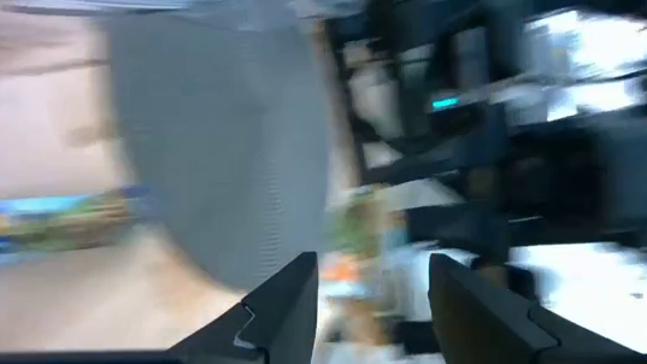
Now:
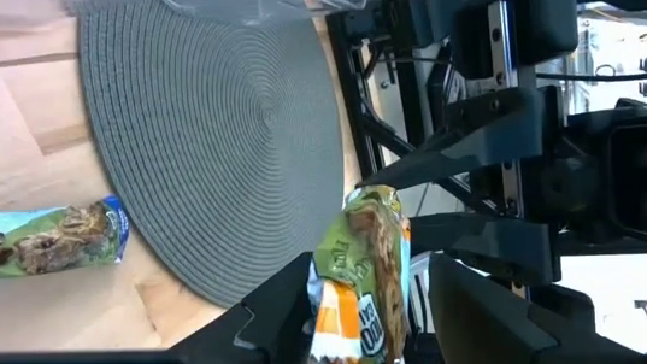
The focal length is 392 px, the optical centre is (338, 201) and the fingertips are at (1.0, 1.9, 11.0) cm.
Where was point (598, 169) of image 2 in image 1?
[552, 169]
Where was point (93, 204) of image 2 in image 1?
[117, 189]
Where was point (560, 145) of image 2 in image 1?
[521, 149]
